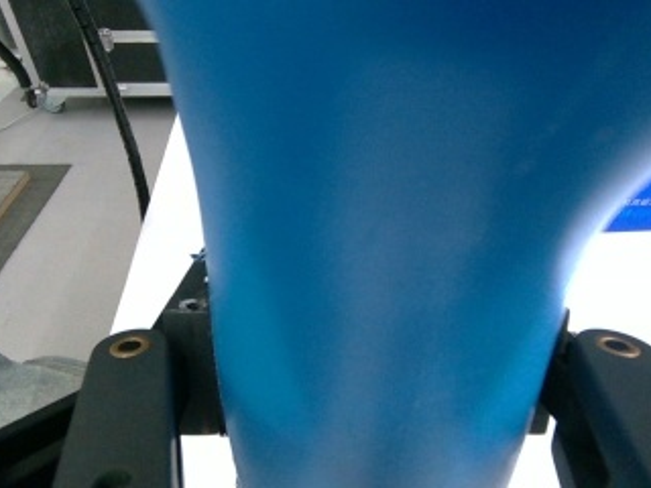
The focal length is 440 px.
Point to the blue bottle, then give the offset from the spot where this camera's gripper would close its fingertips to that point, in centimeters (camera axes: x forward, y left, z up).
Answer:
(381, 224), offset (-6.6, -0.2, 0.8)

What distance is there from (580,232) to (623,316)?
10.31 inches

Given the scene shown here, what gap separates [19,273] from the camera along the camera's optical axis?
1.167 m

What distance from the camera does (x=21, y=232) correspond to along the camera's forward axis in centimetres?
128.5

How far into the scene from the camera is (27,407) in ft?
1.016

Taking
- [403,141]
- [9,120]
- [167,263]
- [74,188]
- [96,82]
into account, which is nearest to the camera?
[403,141]

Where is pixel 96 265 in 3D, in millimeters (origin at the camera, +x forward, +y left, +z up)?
(1201, 639, -60)

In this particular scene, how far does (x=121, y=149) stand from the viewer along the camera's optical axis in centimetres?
165.7

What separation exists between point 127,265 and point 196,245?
3.353ft

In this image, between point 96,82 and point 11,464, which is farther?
point 96,82

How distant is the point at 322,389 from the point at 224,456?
0.523ft

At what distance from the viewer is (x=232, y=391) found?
72 millimetres

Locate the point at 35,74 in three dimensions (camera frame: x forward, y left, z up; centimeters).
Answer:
(166.6, 113.7, 66.7)

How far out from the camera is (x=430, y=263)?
0.049m

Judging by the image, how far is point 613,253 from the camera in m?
0.307

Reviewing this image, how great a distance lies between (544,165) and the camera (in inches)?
1.70

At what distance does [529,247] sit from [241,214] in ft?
0.107

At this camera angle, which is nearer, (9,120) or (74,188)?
(74,188)
